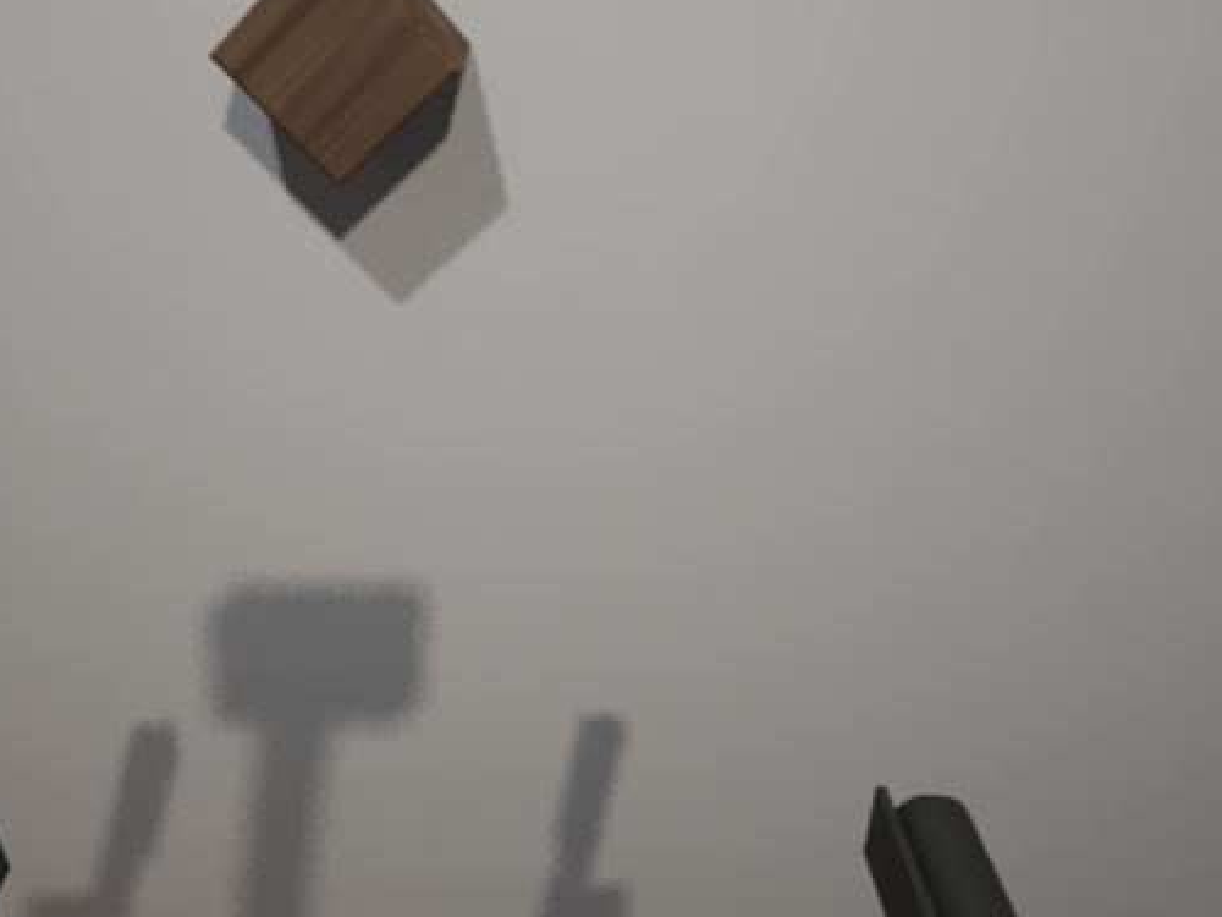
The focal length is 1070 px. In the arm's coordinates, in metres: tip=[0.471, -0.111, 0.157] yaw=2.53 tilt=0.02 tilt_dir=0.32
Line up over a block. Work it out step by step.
Block: at (343, 47)
Going straight down, the gripper lands at: (487, 301)
Error right in the image ≈ -0.023 m
Error up in the image ≈ 0.064 m
Image right, in the arm's axes = (cos(yaw), sin(yaw)) = (cos(2.53), sin(2.53)) = (-0.819, 0.574)
Image up, in the arm's axes = (-sin(yaw), cos(yaw)) = (-0.574, -0.819)
Move = error right · image right + error up · image up = -0.023 · (-0.819, 0.574) + 0.064 · (-0.574, -0.819) = (-0.018, -0.066) m
Target = tip + move = (0.471, -0.111) + (-0.018, -0.066) = (0.453, -0.177) m
Length of the move = √((-0.018)² + (-0.066)²) = 0.068 m
Lined up before moving (within 0.02 m)? 0.068 ≥ 0.02, so no
